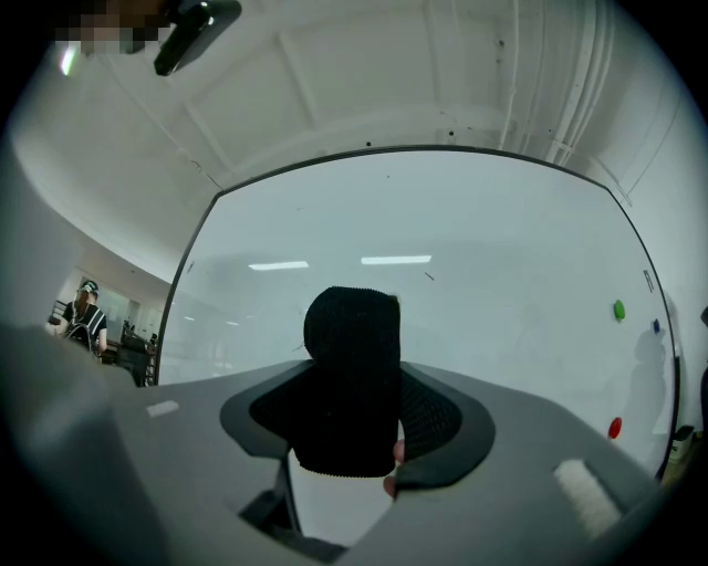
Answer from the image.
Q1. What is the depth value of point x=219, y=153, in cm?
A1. I'd estimate 168.8 centimetres.

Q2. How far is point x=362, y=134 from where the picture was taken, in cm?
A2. The depth is 172.7 centimetres.

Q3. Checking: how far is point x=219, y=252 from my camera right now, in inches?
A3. Depth: 8.9 inches.

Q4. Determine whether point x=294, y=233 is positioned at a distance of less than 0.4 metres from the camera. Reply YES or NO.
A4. YES.

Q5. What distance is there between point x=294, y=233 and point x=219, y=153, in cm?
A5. Estimated: 302.3 centimetres.

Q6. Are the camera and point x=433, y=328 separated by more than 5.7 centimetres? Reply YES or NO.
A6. YES.

